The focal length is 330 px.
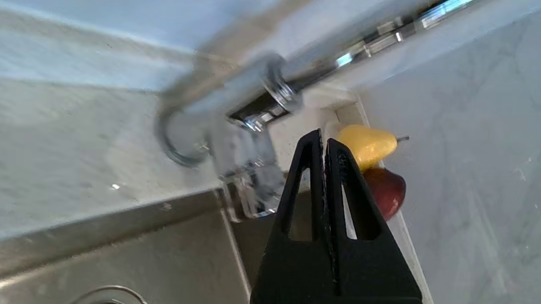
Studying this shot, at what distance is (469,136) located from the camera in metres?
0.484

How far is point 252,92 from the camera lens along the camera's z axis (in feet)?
0.789

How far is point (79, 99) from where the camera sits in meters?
0.232

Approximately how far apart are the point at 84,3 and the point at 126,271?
0.328 metres

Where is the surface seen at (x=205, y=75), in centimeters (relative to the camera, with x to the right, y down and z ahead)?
(-5.7, -6.8, 29.1)

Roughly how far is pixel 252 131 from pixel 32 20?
146 millimetres

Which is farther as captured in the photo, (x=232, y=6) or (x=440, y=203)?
(x=440, y=203)

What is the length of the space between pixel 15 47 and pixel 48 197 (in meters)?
0.086

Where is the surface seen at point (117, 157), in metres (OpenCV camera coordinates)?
(-0.108, 0.004, 0.237)

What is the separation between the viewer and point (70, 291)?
361 millimetres

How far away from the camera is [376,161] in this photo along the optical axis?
0.505m

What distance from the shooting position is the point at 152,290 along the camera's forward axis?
0.425m

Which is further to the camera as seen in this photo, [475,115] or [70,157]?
[475,115]

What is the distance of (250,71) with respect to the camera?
0.237 metres

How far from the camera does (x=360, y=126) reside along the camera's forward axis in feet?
1.749

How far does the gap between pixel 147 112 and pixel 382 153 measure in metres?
0.362

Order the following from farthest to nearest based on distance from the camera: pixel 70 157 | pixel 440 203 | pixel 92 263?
1. pixel 440 203
2. pixel 92 263
3. pixel 70 157

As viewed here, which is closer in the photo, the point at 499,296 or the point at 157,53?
the point at 157,53

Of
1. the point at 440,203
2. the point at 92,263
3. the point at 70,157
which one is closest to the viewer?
the point at 70,157

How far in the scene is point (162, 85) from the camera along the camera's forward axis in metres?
0.282

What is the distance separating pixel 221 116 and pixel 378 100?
0.387 metres

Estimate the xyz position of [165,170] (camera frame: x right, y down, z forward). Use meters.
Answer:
(-0.084, 0.015, 0.264)

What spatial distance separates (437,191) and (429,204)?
0.027m
